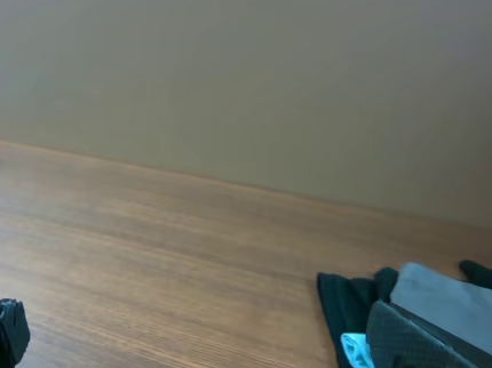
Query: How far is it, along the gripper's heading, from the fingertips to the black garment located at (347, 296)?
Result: 22.1 centimeters.
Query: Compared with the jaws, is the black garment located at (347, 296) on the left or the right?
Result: It's right for the black garment located at (347, 296).
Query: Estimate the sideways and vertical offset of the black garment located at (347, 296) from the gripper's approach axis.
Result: It's 14.9 centimeters right and 18.8 centimeters down.
